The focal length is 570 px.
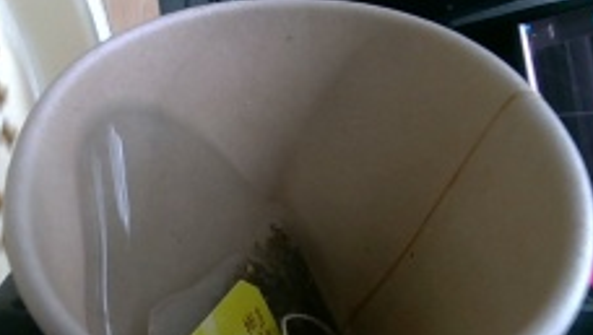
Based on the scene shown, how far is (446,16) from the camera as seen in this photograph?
1.577 meters

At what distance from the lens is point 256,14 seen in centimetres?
9.6

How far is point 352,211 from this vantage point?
12.4 centimetres

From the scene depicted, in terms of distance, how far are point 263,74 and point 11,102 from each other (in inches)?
9.11

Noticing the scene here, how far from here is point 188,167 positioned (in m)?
0.113

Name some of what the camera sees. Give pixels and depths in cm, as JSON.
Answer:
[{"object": "paper cup", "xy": [295, 245], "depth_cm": 14.6}]

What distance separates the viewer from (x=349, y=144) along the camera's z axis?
114 mm

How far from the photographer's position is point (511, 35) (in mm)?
1792

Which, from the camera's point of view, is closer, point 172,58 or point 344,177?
point 172,58

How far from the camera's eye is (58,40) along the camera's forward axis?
1.037 feet

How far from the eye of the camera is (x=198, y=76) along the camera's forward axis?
99mm

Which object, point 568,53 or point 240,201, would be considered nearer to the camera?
point 240,201

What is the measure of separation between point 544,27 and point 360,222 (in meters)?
1.830

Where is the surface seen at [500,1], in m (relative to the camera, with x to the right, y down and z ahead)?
(0.498, -0.410, 1.509)

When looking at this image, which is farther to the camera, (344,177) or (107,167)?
(344,177)

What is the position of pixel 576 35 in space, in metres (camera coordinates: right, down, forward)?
(0.782, -0.372, 1.746)

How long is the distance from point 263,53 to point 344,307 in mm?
70

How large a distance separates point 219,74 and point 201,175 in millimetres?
25
